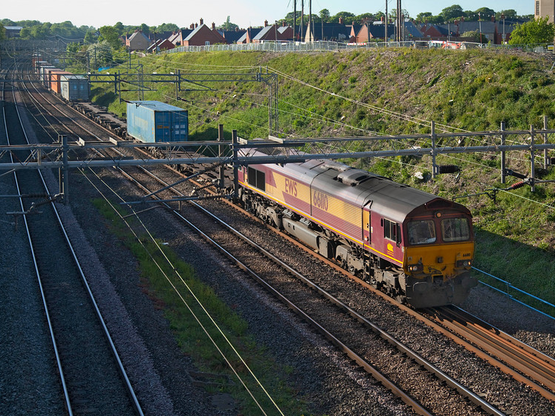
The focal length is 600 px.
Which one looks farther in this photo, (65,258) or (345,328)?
(65,258)

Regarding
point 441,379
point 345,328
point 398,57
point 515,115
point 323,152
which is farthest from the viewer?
point 398,57

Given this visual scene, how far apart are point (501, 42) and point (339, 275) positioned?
68.5 m

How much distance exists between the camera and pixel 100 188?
3437 cm

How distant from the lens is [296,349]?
624 inches

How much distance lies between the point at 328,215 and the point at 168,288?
6.39 m

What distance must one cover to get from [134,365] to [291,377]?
3.88 m

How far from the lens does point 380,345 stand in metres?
16.1

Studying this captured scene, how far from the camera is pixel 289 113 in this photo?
46.2m

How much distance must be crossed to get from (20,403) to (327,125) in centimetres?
3114

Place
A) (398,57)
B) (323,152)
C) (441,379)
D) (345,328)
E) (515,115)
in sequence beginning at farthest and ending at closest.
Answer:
(398,57)
(515,115)
(323,152)
(345,328)
(441,379)

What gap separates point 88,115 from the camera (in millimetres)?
64300

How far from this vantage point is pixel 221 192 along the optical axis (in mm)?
22365

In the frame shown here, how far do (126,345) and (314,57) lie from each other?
137 feet

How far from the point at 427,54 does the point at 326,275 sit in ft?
79.8

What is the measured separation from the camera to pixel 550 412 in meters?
12.8

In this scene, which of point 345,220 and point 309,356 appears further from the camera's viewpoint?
point 345,220

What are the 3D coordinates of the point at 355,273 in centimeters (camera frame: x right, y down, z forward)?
(278, 232, 2132)

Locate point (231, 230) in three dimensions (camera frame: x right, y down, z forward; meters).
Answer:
(-2.07, 1.02, 26.80)

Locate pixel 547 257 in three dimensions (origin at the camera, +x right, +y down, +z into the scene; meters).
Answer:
(9.89, 1.81, 21.94)

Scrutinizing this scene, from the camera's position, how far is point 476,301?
19540 mm

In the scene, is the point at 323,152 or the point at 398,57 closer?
the point at 323,152

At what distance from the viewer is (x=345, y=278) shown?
69.6 feet
